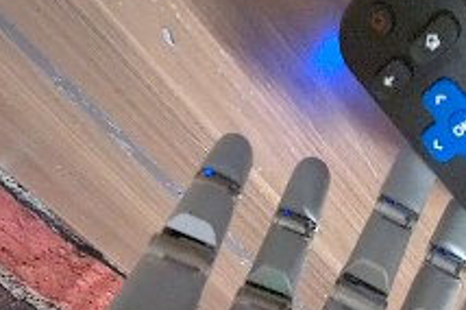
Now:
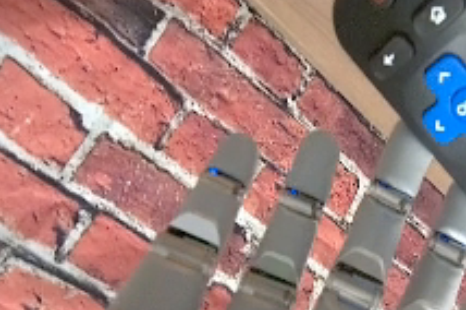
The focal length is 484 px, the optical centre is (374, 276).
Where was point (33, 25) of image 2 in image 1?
out of view
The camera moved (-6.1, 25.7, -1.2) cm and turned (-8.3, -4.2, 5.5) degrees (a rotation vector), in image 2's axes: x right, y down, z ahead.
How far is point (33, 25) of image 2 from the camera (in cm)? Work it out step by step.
Match in image 1: out of view, so can't triangulate
Depth ≈ 45.3 cm
